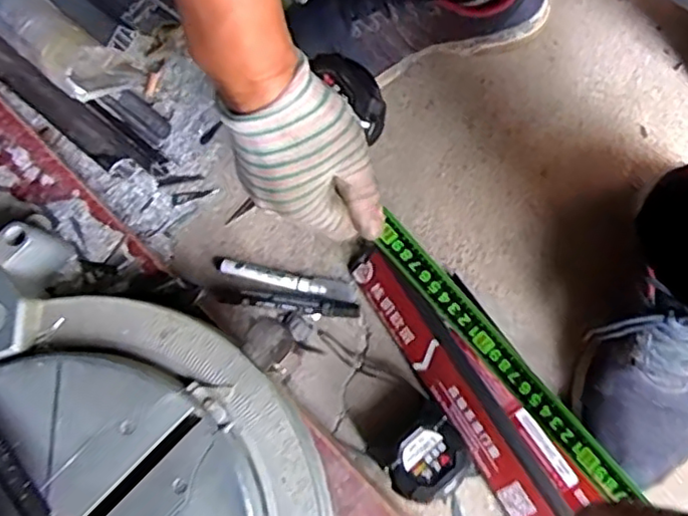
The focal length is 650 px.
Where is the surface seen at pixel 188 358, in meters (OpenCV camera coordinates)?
(-0.117, 0.076, 0.498)

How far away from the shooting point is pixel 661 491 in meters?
0.514

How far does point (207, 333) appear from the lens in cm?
49.8

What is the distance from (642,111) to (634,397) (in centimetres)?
28.8

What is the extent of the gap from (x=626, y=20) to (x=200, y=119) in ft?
1.452

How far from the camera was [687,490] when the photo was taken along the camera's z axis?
1.679 ft

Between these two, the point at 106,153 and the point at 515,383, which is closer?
the point at 515,383

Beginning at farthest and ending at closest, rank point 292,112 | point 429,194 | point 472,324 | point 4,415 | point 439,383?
point 429,194 → point 439,383 → point 4,415 → point 472,324 → point 292,112

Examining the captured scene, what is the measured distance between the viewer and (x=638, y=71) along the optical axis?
0.621m

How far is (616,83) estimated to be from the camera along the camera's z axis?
0.621 m

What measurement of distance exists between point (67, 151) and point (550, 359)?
50.1cm

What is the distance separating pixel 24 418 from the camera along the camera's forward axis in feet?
1.569

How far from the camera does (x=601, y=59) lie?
2.066ft

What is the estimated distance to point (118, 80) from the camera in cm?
65.1

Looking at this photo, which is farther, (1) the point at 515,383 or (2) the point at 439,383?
(2) the point at 439,383

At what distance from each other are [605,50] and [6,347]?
595mm

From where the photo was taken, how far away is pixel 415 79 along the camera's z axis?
2.115 ft

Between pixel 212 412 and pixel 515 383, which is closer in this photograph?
pixel 515 383

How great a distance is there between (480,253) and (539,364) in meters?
0.113

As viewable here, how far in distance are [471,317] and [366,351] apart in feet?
0.533

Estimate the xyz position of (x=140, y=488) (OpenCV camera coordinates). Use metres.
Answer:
(-0.141, 0.160, 0.460)

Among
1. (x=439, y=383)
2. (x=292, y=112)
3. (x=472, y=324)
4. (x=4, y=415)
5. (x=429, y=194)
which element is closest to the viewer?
(x=292, y=112)

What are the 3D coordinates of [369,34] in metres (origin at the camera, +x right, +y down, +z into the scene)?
(0.023, -0.202, 0.583)
